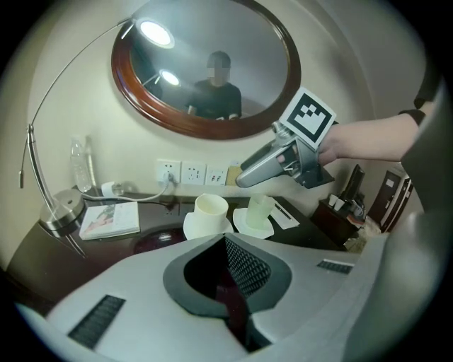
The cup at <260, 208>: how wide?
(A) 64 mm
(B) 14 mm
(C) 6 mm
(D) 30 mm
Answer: A
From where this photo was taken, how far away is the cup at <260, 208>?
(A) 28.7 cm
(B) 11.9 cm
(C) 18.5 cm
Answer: A
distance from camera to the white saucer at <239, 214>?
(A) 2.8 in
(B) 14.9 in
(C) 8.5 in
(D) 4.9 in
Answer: B
